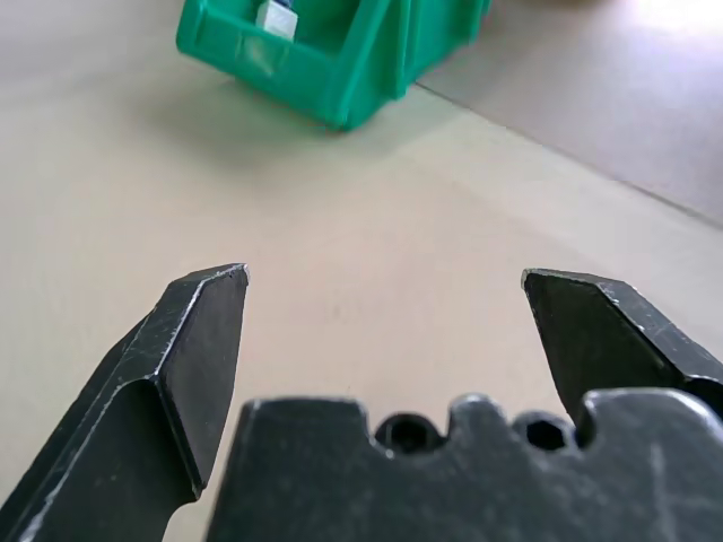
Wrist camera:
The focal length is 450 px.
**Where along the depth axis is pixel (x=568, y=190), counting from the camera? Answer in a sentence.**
The distance from the camera to pixel (x=568, y=190) is 23.8 cm.

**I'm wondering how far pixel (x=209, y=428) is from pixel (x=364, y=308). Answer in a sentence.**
As the crow flies, pixel (x=364, y=308) to pixel (x=209, y=428) is 12.3 cm.

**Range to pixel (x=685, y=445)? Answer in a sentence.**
The range from the camera to pixel (x=685, y=445) is 4.6 cm.

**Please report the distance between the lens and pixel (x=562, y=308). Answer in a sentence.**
The camera sees pixel (x=562, y=308) at a depth of 8.8 cm.

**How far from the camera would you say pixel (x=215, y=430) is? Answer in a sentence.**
The distance between the lens and pixel (x=215, y=430) is 7.6 cm.

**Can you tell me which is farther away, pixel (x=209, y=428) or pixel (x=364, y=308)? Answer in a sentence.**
Of pixel (x=209, y=428) and pixel (x=364, y=308), the more distant from the viewpoint is pixel (x=364, y=308).

